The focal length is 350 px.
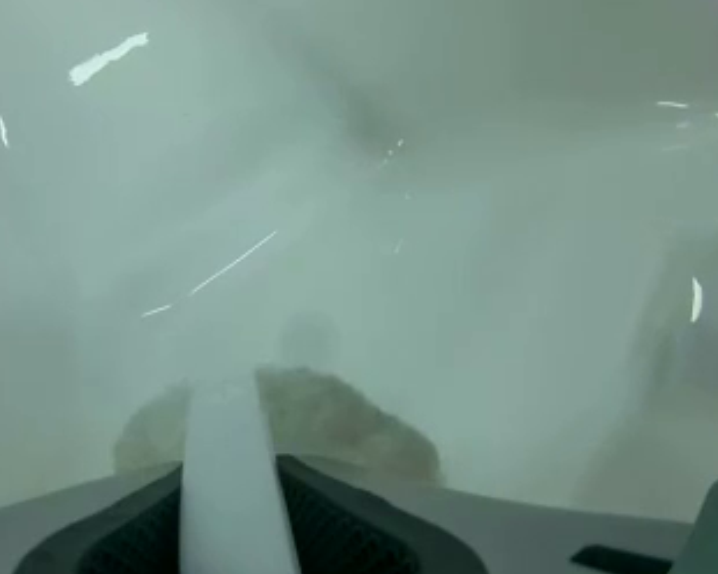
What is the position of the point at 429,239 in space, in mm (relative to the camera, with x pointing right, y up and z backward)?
(87, 58, -448)

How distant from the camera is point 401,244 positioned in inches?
17.19

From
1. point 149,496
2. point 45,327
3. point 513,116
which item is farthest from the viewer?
point 513,116

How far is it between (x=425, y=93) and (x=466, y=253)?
21.0 cm

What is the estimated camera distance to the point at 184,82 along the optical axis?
0.34 meters

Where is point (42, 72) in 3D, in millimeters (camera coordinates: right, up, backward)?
(-320, 247, -240)

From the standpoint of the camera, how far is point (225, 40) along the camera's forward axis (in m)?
0.38

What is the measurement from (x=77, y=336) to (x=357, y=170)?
0.37 m

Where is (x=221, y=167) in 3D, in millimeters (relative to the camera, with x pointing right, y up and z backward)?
(-144, 134, -351)

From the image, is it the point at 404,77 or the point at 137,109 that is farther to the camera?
the point at 404,77

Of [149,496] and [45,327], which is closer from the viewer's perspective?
[149,496]

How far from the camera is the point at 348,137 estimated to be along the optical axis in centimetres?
44.9

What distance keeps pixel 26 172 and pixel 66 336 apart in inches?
6.74

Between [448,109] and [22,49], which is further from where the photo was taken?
[448,109]

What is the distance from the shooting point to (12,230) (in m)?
0.21

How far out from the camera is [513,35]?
37.4 centimetres

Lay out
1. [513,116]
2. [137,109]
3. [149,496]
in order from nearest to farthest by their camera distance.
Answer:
[149,496], [137,109], [513,116]

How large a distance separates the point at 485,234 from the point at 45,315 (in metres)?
0.49

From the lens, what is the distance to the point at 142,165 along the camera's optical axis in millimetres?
299

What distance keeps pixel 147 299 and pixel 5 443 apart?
192 mm

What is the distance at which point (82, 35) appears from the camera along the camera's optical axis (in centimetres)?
27.1

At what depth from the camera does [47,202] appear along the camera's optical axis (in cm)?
23.4

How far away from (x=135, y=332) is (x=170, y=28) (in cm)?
38.6
